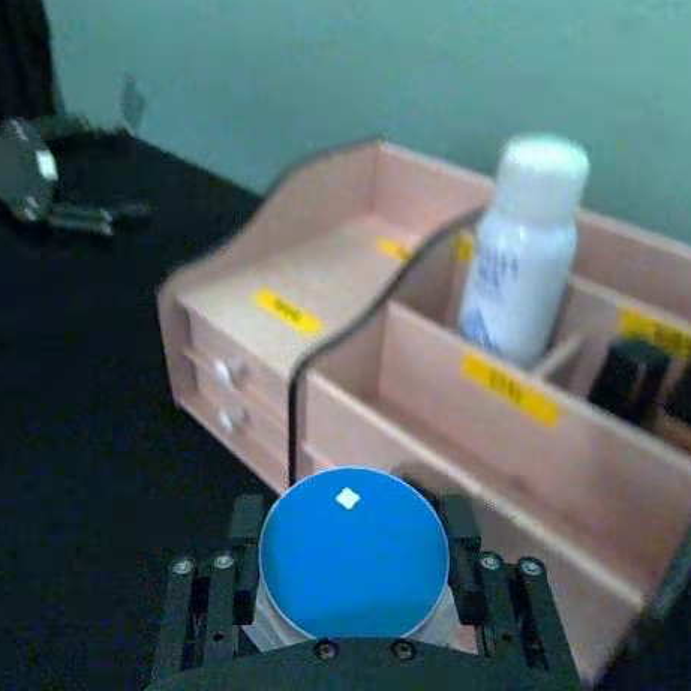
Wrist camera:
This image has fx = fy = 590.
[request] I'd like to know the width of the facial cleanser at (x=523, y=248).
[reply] Looks like 4.2 cm.
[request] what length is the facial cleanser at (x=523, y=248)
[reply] I'd put the facial cleanser at (x=523, y=248) at 10.0 cm.
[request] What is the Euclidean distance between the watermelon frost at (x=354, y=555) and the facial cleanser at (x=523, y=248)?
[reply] roughly 15.7 cm
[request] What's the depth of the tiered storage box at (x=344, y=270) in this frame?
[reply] 37.5 cm or so.
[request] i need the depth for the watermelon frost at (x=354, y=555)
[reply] 14.6 cm from the camera.
